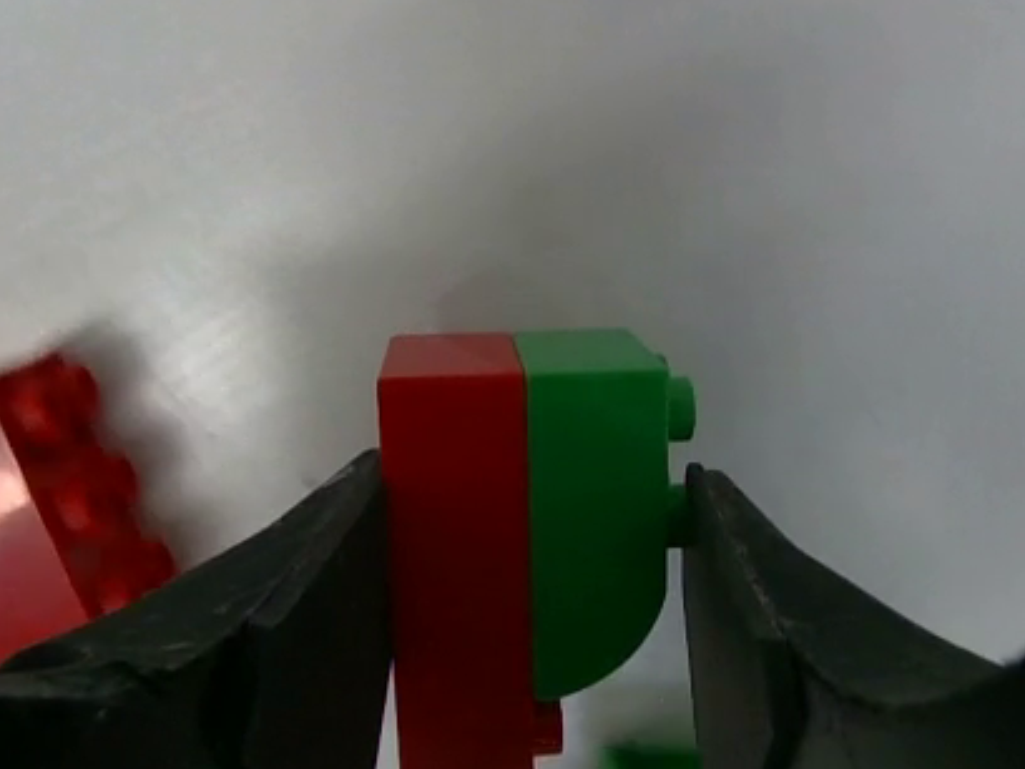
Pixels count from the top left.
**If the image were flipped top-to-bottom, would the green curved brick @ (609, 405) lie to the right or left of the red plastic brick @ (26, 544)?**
right

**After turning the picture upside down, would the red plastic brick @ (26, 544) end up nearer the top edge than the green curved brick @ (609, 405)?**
yes

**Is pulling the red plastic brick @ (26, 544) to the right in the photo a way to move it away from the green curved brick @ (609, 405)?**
no

